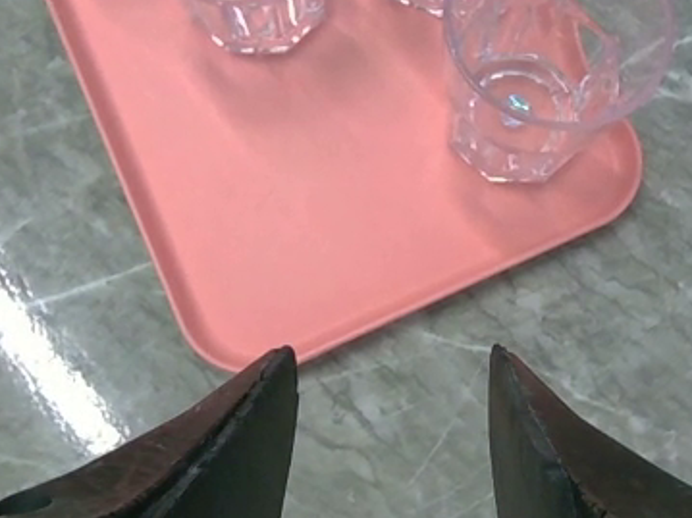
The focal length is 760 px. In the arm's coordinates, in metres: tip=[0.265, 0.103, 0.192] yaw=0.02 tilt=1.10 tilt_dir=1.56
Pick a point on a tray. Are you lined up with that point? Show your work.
Tray: pixel (309, 210)
Going straight down, the gripper lands at: (380, 410)
Error right in the picture ≈ -0.033 m
Error up in the picture ≈ 0.089 m
Picture right, in the arm's axes = (cos(yaw), sin(yaw)) = (cos(0.02), sin(0.02)) = (1.000, 0.020)
Picture up, in the arm's axes = (-sin(yaw), cos(yaw)) = (-0.020, 1.000)
Move = error right · picture right + error up · picture up = -0.033 · (1.000, 0.020) + 0.089 · (-0.020, 1.000) = (-0.035, 0.088) m
Target = tip + move = (0.265, 0.103) + (-0.035, 0.088) = (0.230, 0.191) m
Length of the move = √((-0.035)² + 0.088²) = 0.095 m
Lined up (within 0.02 m)? 0.095 ≥ 0.02, so no
